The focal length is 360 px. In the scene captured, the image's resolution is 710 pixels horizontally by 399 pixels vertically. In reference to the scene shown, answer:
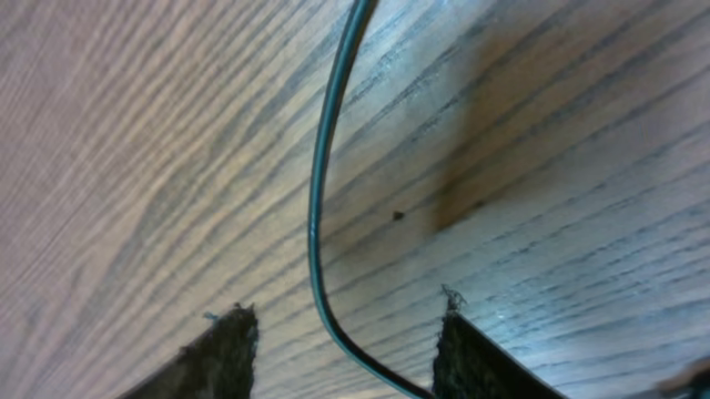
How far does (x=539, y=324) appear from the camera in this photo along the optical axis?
0.117 m

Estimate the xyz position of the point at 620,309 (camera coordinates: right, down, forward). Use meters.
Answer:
(0.081, 0.034, 0.107)

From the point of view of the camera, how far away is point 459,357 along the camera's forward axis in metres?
0.078

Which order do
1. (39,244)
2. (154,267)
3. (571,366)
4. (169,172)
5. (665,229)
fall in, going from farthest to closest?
1. (39,244)
2. (154,267)
3. (169,172)
4. (571,366)
5. (665,229)

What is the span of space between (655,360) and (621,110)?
79mm

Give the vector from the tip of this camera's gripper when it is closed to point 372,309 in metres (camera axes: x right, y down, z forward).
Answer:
(0.008, 0.008, 0.042)

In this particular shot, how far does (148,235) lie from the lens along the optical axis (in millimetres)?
162

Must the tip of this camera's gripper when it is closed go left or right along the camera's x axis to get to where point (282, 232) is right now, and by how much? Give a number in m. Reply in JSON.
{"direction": "left", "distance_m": 0.026}

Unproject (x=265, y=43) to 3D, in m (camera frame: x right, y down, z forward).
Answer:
(-0.027, -0.048, 0.112)

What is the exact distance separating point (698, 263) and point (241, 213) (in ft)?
0.470

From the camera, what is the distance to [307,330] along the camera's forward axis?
151 millimetres

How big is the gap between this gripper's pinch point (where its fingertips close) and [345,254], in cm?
3.9

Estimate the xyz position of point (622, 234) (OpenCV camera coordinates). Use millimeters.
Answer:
(75, 10, 99)

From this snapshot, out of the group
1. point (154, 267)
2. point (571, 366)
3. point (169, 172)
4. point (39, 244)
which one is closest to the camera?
point (571, 366)

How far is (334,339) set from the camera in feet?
0.483

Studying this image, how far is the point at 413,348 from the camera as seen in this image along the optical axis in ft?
0.450

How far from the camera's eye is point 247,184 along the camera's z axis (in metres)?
0.134

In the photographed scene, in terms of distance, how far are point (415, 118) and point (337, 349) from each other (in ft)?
0.328

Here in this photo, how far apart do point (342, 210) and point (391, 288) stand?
3.4 cm

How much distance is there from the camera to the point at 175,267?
16.4 cm

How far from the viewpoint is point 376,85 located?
0.347ft

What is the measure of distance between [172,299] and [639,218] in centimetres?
18.7

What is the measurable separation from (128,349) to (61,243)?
2.72 inches

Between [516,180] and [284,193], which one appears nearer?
[516,180]

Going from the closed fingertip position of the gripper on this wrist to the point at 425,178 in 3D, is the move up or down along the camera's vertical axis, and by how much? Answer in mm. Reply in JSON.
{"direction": "up", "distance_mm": 41}

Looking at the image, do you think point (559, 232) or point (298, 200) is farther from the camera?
point (298, 200)
